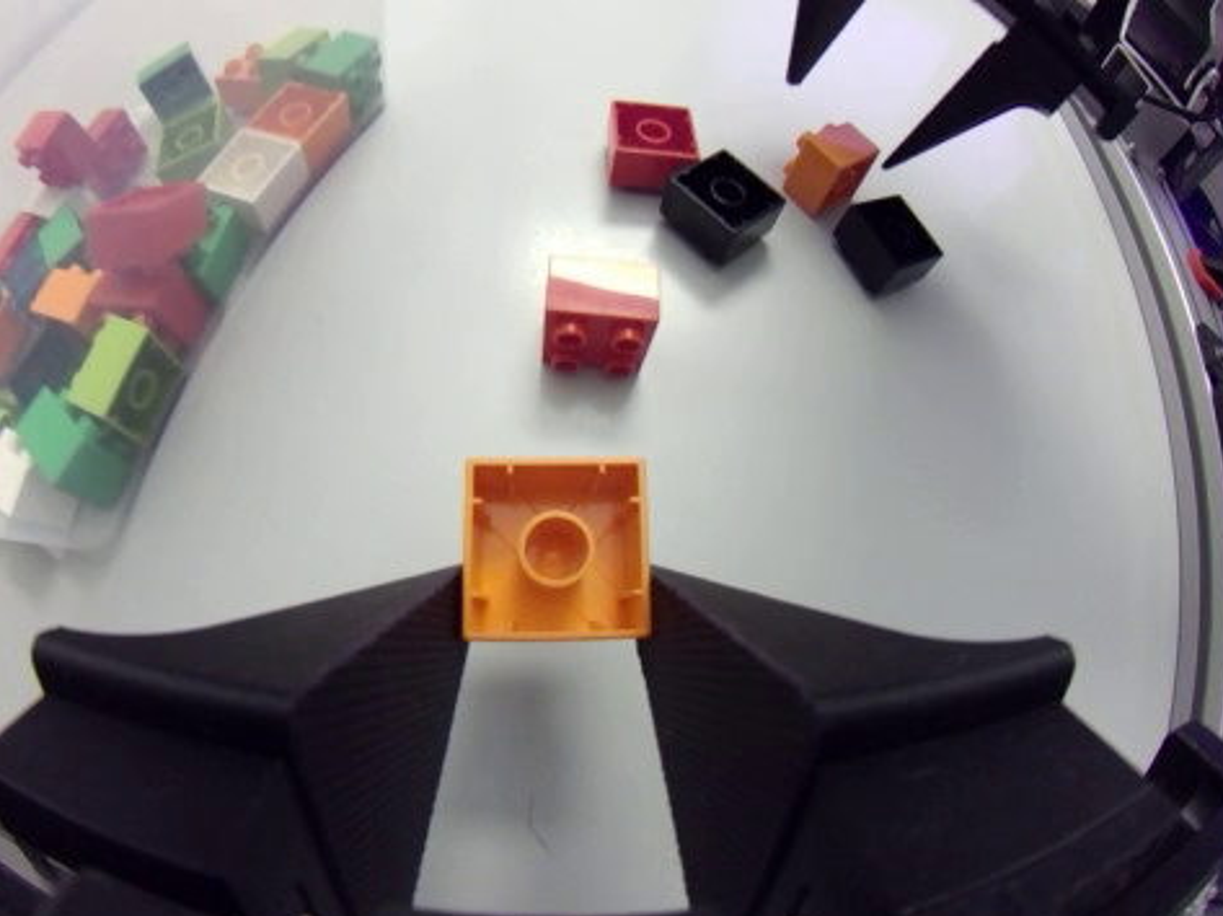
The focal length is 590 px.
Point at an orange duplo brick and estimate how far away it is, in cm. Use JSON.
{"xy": [557, 567], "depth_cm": 10.1}
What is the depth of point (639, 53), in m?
0.252
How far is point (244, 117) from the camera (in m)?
0.148
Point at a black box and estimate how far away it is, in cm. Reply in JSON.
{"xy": [722, 205], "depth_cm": 18.8}
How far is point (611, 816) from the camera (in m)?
0.134
